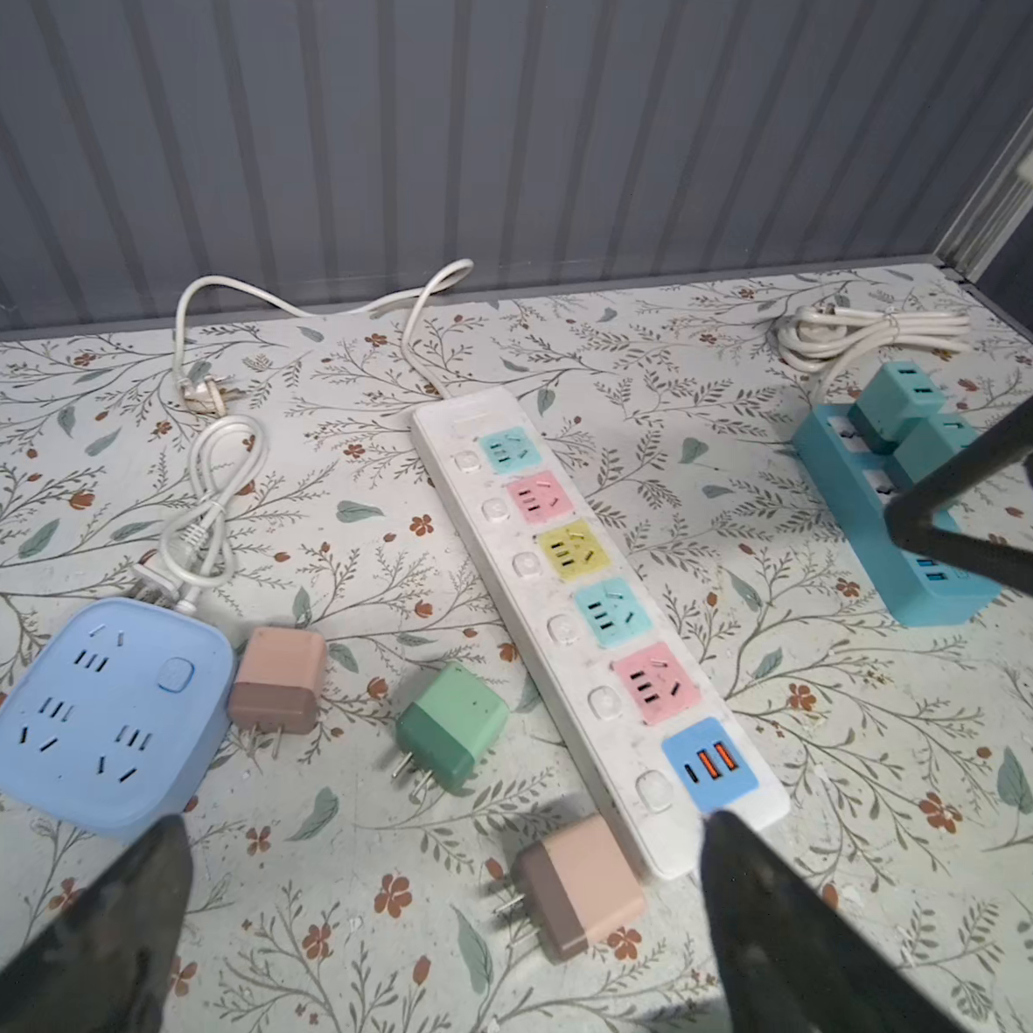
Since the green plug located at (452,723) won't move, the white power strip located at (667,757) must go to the left in the image to meet it.
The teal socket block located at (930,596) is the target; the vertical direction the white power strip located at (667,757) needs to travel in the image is up.
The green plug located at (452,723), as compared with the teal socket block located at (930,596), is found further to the left in the image.
